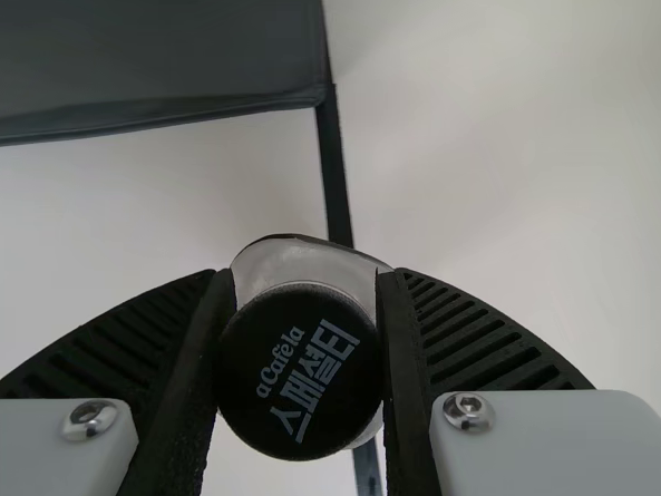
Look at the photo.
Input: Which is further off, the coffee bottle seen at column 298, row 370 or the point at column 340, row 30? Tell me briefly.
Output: The point at column 340, row 30, I'd say.
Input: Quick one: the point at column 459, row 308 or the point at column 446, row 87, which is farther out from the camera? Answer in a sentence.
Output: I think the point at column 446, row 87.
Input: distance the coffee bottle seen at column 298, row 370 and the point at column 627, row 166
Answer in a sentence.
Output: The distance is about 0.361 meters.
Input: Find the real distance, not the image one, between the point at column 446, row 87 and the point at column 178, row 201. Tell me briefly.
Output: Around 0.230 meters, point to point.
